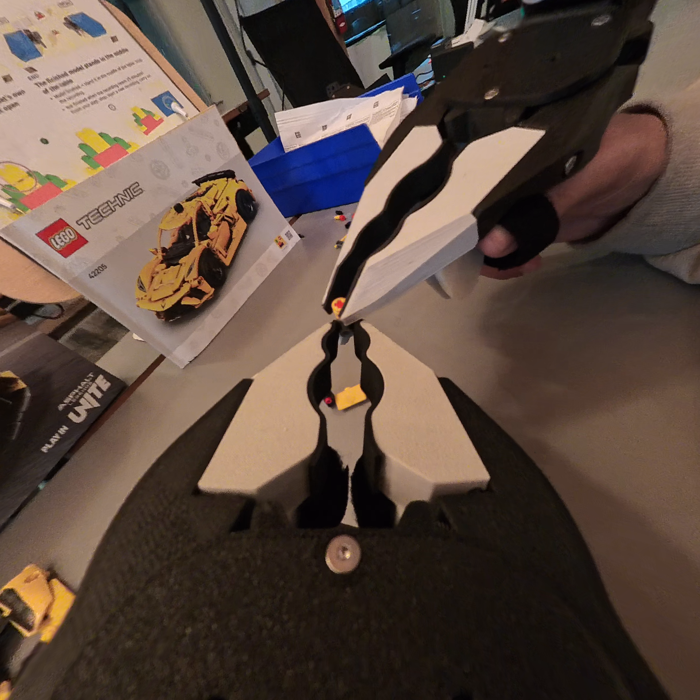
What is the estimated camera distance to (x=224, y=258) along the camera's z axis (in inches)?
15.31

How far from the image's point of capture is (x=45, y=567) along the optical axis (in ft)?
0.803

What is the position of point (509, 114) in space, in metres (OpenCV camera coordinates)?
(0.065, -0.096, 0.119)

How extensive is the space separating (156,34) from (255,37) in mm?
3680

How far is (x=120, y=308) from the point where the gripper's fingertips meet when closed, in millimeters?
286

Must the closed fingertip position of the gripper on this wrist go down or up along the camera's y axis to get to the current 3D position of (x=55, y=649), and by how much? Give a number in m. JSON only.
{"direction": "down", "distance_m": 0.059}

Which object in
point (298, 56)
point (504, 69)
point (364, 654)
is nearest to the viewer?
point (364, 654)

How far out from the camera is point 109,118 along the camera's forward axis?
0.341 metres

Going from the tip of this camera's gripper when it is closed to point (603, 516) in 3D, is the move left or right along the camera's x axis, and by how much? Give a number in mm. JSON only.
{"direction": "right", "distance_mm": 117}

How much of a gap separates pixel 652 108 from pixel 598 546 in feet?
0.730

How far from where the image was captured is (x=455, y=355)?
0.223 m

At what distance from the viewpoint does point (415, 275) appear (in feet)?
0.393

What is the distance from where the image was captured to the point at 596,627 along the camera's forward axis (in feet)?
0.148

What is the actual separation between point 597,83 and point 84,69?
0.503 m

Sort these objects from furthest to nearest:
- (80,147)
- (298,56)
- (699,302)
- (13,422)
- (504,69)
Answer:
(298,56) > (80,147) > (13,422) > (699,302) > (504,69)

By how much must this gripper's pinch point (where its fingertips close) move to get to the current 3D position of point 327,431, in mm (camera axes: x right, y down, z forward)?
(-17, 78, 75)

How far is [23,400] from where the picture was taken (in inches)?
12.06

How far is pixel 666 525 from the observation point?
12.6 centimetres

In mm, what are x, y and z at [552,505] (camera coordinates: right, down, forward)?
(42, 32, 61)

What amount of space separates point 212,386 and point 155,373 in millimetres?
121

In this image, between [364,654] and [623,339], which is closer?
[364,654]

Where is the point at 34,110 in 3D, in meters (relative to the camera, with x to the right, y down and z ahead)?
(-0.326, -0.248, 0.303)

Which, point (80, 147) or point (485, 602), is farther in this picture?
point (80, 147)

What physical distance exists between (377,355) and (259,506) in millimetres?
62

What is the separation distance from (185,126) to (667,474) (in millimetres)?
509

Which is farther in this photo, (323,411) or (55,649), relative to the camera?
(323,411)

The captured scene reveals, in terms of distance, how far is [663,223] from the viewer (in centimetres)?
16.6
